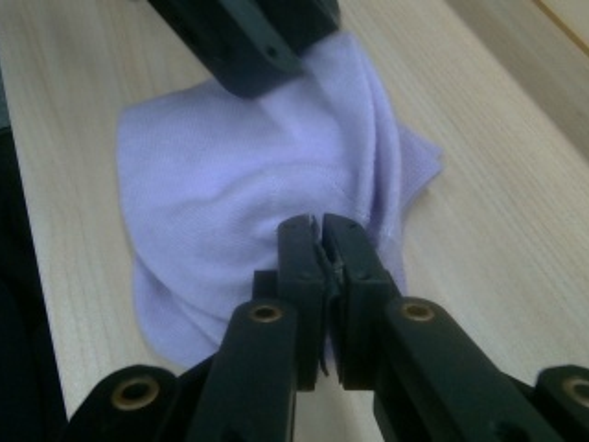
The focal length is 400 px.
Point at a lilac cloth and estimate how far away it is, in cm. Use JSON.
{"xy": [234, 162], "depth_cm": 10.5}
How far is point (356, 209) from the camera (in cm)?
9.8
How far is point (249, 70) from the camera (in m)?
0.108
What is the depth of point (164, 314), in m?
0.115
